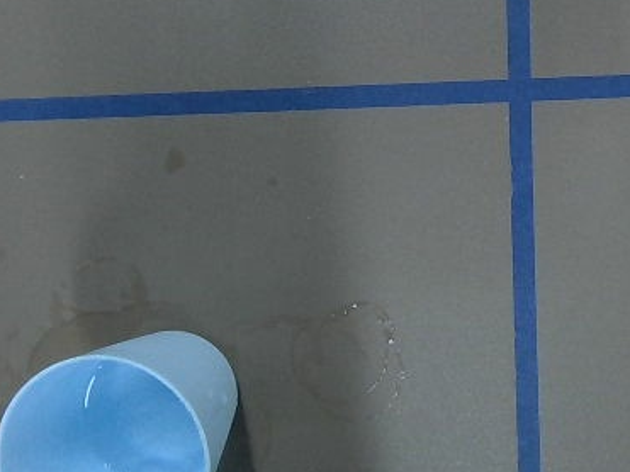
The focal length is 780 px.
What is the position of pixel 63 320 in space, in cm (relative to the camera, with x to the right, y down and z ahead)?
(-11.4, 3.8, 37.6)

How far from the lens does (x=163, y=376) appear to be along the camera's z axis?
287 mm

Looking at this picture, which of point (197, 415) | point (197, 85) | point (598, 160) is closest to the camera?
point (197, 415)

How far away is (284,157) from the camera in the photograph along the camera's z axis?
1.153 ft

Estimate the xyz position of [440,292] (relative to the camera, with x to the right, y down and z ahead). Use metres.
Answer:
(0.056, 0.025, 0.349)

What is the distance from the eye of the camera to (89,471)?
0.34 m

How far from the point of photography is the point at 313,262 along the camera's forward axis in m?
0.35

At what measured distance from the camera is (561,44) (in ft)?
1.08

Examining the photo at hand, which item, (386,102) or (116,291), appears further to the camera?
(116,291)

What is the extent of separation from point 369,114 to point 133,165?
10.9 centimetres

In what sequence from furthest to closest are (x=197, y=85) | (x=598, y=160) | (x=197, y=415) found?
(x=197, y=85) → (x=598, y=160) → (x=197, y=415)

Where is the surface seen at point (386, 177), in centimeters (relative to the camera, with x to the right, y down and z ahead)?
(3.2, -2.6, 34.6)

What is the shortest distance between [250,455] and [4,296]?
13.4cm

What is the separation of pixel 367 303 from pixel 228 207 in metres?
0.08

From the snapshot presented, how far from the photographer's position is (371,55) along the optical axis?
0.34m

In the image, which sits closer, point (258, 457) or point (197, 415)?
point (197, 415)

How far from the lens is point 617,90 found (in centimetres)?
32.7

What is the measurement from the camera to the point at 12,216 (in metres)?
0.37

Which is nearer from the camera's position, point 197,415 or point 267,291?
point 197,415

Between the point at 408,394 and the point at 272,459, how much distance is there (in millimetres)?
69

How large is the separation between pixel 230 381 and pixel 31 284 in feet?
0.34

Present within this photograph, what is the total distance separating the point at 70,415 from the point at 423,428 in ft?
0.49

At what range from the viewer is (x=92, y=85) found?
1.183ft
